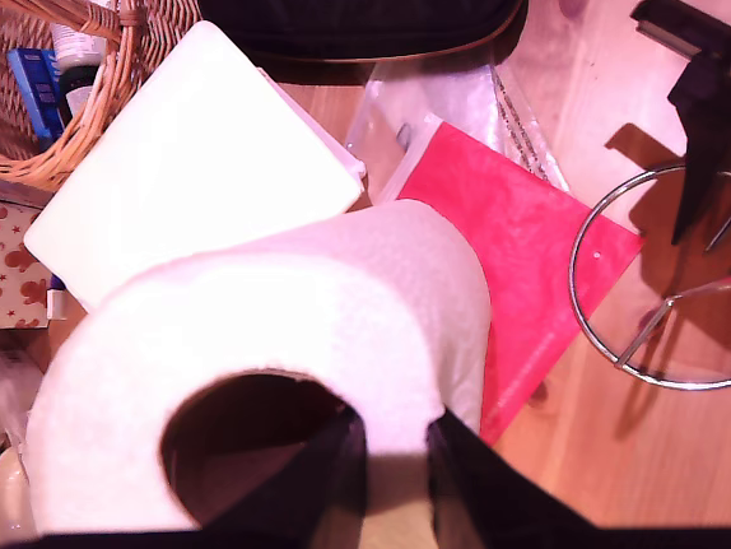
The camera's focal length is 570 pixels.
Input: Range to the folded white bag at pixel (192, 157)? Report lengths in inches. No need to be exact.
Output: 15 in.
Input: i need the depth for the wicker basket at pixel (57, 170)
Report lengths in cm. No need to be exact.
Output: 41 cm.
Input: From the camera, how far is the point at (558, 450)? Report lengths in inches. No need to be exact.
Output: 15 in.
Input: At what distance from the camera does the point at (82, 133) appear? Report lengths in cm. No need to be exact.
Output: 39 cm.
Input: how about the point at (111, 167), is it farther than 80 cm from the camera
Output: No.
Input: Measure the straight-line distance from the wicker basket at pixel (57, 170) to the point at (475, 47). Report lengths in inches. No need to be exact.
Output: 12 in.
